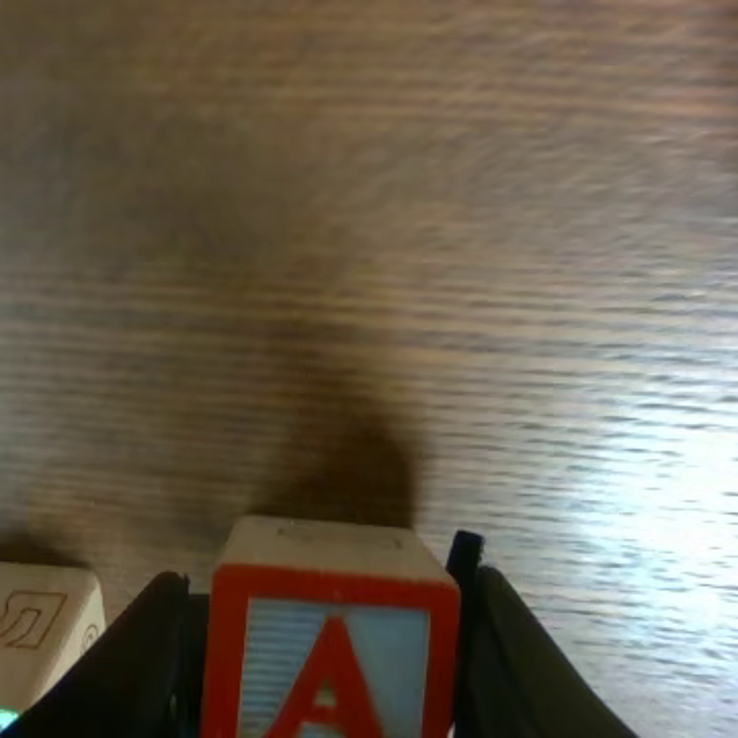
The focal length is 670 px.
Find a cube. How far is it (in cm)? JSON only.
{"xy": [335, 601], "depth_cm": 7.5}
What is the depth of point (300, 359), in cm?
10.0
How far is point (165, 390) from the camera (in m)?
0.10
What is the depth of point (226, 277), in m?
0.10
